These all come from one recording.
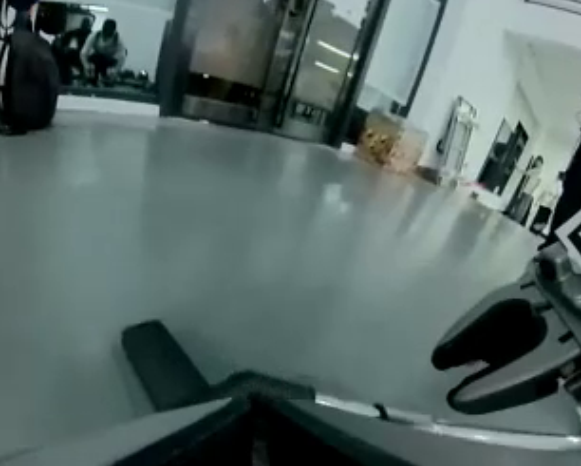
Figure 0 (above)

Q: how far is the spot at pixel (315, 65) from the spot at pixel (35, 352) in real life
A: About 262.8 centimetres
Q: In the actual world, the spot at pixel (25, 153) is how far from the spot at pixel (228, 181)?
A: About 65.6 centimetres
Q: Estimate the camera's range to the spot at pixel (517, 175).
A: About 559.5 centimetres
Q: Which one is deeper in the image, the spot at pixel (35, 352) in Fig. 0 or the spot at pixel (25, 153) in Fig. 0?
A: The spot at pixel (25, 153) in Fig. 0
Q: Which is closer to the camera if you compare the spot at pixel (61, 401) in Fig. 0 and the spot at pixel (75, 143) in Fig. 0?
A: The spot at pixel (61, 401) in Fig. 0
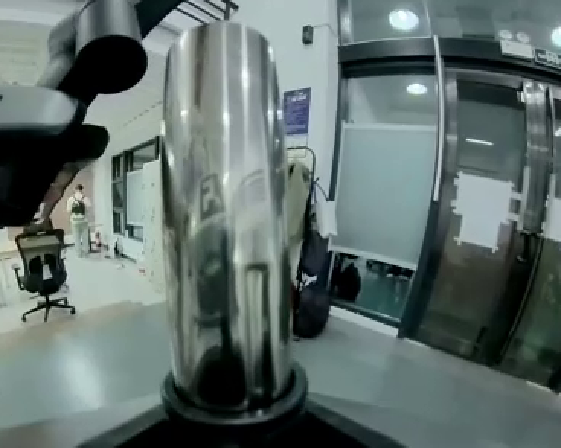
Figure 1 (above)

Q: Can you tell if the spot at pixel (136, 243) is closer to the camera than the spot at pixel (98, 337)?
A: No
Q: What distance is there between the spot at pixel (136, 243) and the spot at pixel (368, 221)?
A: About 471.8 centimetres
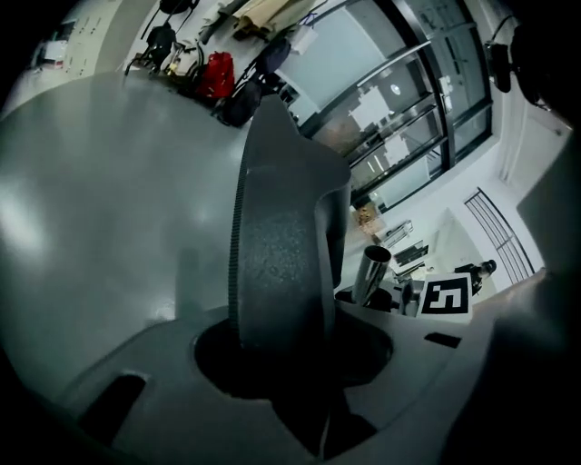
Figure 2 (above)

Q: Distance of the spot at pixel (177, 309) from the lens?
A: About 25.9 centimetres
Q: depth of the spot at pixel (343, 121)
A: About 152.3 centimetres
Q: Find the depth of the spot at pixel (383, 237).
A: About 332.3 centimetres
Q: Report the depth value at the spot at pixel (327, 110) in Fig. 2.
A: About 139.0 centimetres
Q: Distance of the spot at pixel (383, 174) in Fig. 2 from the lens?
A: About 219.0 centimetres
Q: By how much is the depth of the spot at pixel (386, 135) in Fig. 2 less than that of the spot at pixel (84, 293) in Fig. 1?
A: 76.6 centimetres
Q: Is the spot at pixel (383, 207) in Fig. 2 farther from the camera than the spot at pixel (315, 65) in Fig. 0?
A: Yes
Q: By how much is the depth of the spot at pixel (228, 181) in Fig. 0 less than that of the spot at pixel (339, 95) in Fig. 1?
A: 140.5 centimetres
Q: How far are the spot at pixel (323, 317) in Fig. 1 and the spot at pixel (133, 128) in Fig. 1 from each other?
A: About 484.9 centimetres
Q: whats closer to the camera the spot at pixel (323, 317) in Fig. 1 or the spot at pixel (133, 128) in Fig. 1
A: The spot at pixel (323, 317) in Fig. 1
